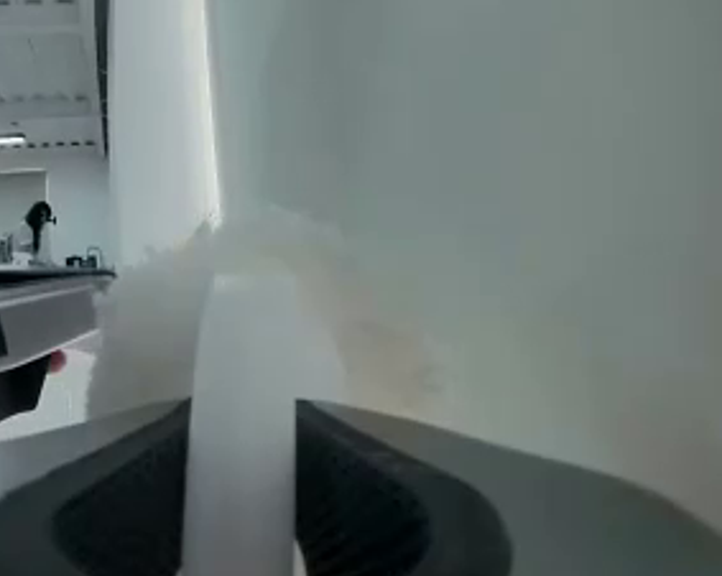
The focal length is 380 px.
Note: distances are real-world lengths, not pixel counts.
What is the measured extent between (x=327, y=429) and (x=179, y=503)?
0.144 feet

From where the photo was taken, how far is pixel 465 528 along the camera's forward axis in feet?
0.207

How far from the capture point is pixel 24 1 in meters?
1.449

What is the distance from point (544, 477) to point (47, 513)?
0.089m

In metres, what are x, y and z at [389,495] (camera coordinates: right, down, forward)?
(0.007, 0.041, 0.077)

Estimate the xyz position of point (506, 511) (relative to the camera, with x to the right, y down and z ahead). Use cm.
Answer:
(2.6, 3.9, 6.7)

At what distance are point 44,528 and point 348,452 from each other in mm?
61

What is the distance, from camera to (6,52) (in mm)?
1801

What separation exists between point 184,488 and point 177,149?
0.673 meters

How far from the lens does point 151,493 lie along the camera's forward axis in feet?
0.258

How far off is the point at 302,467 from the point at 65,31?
313.8cm

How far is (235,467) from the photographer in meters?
0.098

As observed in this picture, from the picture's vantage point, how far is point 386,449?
0.290 feet

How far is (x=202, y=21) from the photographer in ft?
1.965

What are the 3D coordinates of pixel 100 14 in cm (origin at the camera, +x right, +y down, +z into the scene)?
(-161.8, -174.2, 170.8)

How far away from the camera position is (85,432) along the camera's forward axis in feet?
0.243

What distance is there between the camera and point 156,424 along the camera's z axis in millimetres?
87
